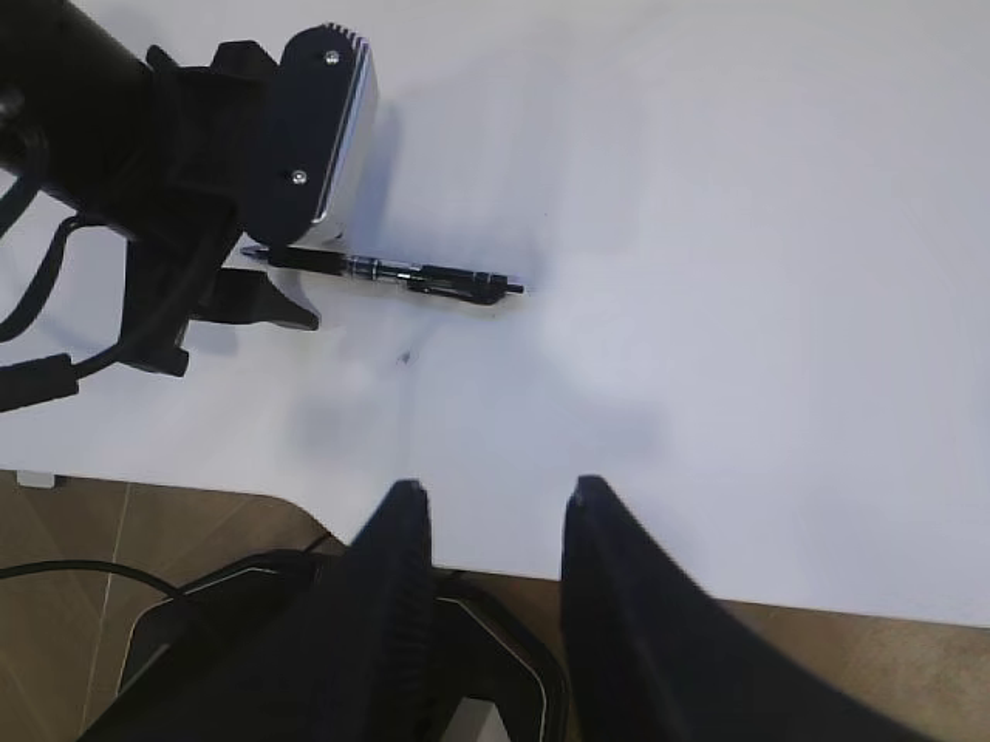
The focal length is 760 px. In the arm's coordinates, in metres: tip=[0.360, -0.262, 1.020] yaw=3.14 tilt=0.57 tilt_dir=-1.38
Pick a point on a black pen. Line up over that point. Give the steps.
Black pen: pixel (472, 286)
Going straight down, the gripper lands at: (542, 463)
Offset right in the image ≈ -0.033 m
Offset up in the image ≈ 0.086 m
Image right, in the arm's axes = (cos(yaw), sin(yaw)) = (cos(3.14), sin(3.14)) = (-1.000, 0.002)
Image up, in the arm's axes = (-sin(yaw), cos(yaw)) = (-0.002, -1.000)
Move = offset right × image right + offset up × image up = -0.033 × (-1.000, 0.002) + 0.086 × (-0.002, -1.000) = (0.033, -0.086) m
New position = tip + move = (0.360, -0.262) + (0.033, -0.086) = (0.393, -0.348) m
Length of the move = √(0.033² + (-0.086)²) = 0.092 m
Lined up before moving (within 0.02 m)? 0.092 ≥ 0.02, so no
